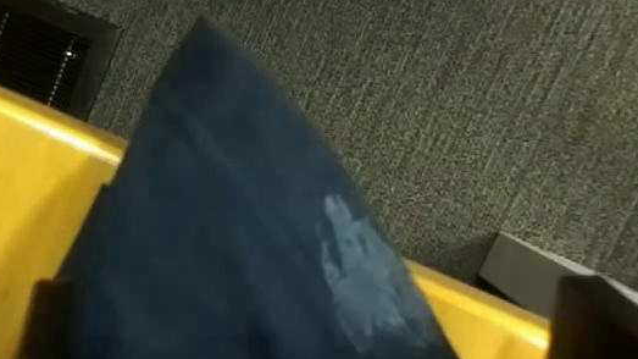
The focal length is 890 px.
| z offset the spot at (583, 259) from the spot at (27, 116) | 79 centimetres |
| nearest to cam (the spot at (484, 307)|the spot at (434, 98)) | The spot at (484, 307) |
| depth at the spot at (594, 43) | 94 centimetres |
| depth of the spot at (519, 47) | 94 centimetres |
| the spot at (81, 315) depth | 16 centimetres |
